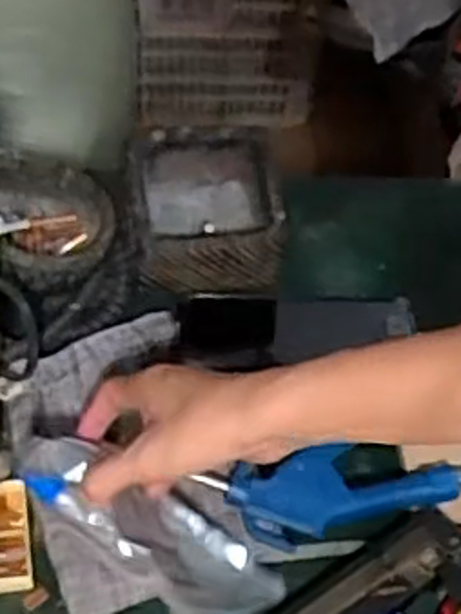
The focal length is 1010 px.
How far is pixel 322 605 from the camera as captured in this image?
0.602m

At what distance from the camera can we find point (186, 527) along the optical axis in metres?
0.592

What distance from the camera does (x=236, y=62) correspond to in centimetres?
152.2

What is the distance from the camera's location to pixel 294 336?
0.757 meters

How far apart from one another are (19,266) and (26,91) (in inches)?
14.01

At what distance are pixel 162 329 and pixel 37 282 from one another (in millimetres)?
92

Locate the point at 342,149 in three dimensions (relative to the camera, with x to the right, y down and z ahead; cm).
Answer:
(16.8, -23.2, 159.7)

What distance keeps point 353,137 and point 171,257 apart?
0.914m

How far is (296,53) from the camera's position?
1528mm

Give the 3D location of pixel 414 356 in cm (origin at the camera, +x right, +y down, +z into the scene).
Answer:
(8.2, 2.3, 45.5)

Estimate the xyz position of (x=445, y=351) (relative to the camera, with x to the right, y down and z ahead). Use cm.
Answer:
(9.4, 2.0, 44.9)

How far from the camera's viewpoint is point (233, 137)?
0.758 meters

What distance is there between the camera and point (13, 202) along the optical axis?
74.9cm

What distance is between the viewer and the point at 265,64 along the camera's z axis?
1.533 meters

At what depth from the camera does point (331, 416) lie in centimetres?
47.2
